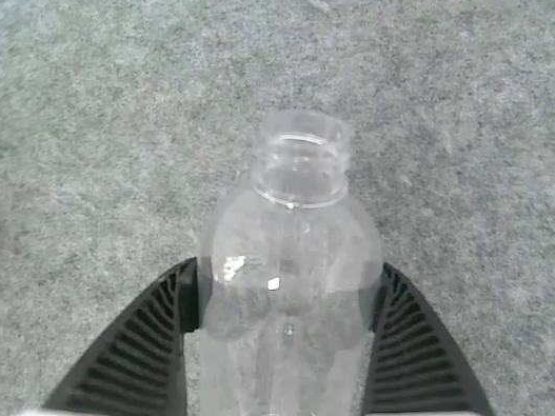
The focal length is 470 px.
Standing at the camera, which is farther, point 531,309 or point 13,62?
point 13,62

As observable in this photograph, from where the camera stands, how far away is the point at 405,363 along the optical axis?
0.310ft

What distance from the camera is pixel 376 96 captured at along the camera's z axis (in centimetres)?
23.7

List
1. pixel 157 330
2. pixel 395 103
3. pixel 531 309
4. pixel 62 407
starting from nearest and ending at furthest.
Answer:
pixel 62 407 < pixel 157 330 < pixel 531 309 < pixel 395 103

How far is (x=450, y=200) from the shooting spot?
223 mm

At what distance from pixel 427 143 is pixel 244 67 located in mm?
101

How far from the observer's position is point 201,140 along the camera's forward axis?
23.8 centimetres

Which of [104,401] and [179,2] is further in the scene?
[179,2]

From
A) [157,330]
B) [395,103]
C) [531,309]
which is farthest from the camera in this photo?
[395,103]

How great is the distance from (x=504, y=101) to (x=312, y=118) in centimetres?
9.6

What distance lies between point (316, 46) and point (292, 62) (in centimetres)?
1.5

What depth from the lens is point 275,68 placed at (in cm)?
24.4

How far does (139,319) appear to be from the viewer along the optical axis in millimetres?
109

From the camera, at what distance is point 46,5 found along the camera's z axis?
264mm

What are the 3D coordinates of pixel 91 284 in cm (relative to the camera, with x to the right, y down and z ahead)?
(-8.7, 3.6, 22.7)

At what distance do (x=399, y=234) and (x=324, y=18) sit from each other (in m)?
0.121

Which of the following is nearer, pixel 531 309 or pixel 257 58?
pixel 531 309

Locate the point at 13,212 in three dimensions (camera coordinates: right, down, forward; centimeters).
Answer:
(-12.9, 0.2, 23.7)

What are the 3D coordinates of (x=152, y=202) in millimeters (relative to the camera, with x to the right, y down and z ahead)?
(-61, -3, 233)

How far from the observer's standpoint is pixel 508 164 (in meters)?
0.225

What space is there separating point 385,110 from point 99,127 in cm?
14.5

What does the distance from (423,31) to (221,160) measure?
0.409 ft

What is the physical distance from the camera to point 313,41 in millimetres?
247
